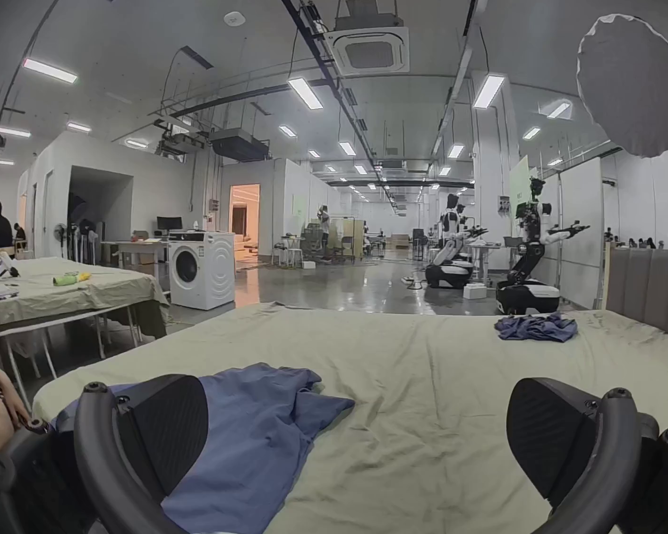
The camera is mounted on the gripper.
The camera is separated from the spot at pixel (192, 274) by two hundred seventy-two centimetres.
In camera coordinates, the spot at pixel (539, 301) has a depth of two hundred twenty centimetres.
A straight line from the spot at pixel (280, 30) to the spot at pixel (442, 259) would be five hundred seventy-nine centimetres long.
